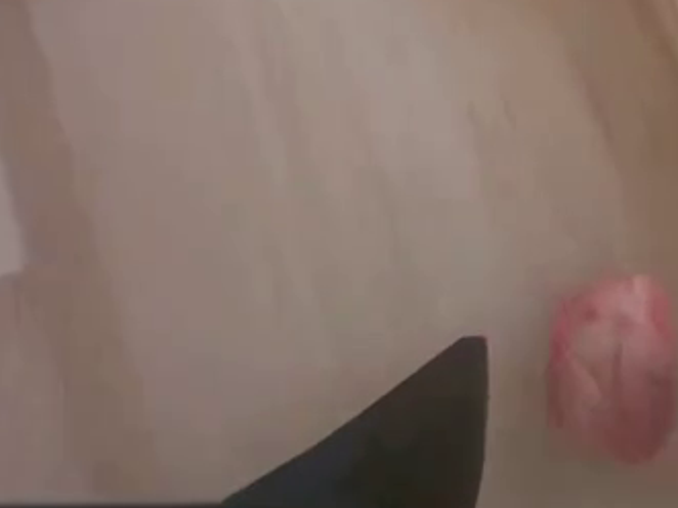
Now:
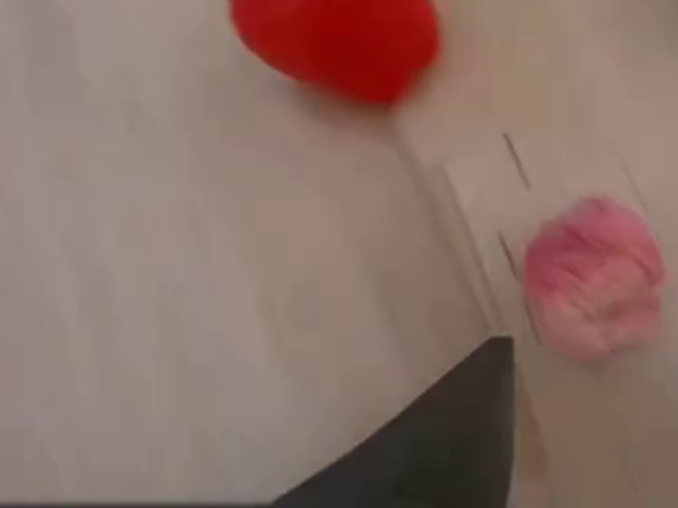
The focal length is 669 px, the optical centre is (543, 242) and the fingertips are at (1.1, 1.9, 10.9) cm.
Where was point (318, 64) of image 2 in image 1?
out of view
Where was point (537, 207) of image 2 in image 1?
out of view
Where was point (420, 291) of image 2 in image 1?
[636, 105]
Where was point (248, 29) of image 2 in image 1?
out of view
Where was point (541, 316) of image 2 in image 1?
out of view
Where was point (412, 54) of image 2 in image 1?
out of view
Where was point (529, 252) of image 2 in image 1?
out of view
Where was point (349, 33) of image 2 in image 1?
out of view
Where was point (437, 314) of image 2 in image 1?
[654, 129]
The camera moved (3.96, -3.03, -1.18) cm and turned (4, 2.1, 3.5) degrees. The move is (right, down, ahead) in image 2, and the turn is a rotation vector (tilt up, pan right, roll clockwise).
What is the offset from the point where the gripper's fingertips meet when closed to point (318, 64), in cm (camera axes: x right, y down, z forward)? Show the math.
Match in image 1: out of view, so can't triangulate
Depth: about 13.9 cm
Right of the camera = (x - centre x) * depth / focal length = (318 - 543) * 13.9 / 669 = -4.7 cm
Down from the camera = (y - centre y) * depth / focal length = (64 - 242) * 13.9 / 669 = -3.7 cm
From the fingertips = (right, down, depth) - fingertips = (-4.7, -3.7, 13.9) - (1.1, 1.9, 10.9) = (-5.8, -5.6, 3.0) cm
Would the fingertips close on that exact spot? no
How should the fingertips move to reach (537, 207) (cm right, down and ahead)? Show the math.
Match in image 1: out of view, so can't triangulate
Depth: about 15.2 cm
Right of the camera = (x - centre x) * depth / focal length = (537 - 543) * 15.2 / 669 = -0.1 cm
Down from the camera = (y - centre y) * depth / focal length = (207 - 242) * 15.2 / 669 = -0.8 cm
From the fingertips = (right, down, depth) - fingertips = (-0.1, -0.8, 15.2) - (1.1, 1.9, 10.9) = (-1.2, -2.7, 4.3) cm
Would the fingertips close on that exact spot? no
